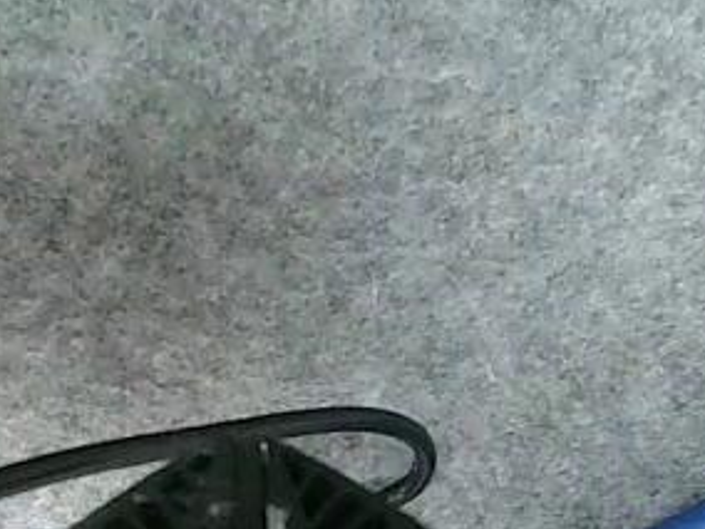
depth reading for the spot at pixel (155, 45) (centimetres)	15
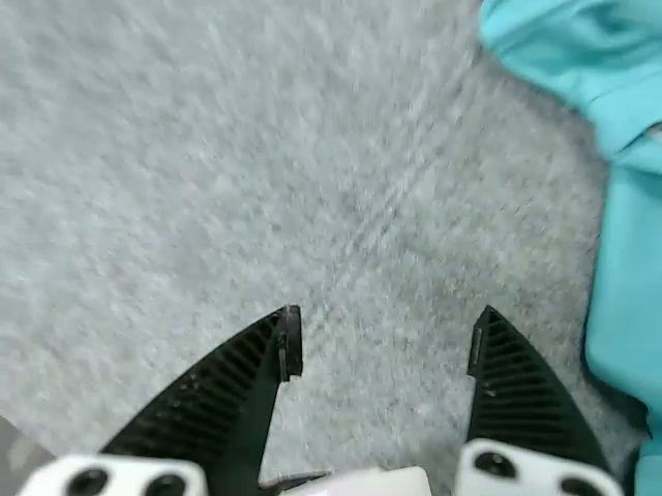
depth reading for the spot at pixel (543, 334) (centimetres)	21
